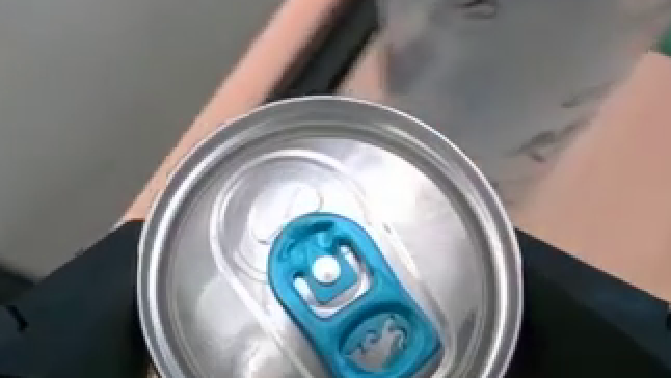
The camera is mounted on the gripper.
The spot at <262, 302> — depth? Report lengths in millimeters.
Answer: 88 mm
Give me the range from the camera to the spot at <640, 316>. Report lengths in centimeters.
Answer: 7.9 cm
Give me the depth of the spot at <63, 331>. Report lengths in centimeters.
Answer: 6.8 cm
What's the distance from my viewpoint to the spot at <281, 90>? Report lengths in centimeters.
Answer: 26.3 cm
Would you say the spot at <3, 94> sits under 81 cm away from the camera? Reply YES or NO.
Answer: NO
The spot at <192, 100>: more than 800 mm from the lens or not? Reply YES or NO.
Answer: YES
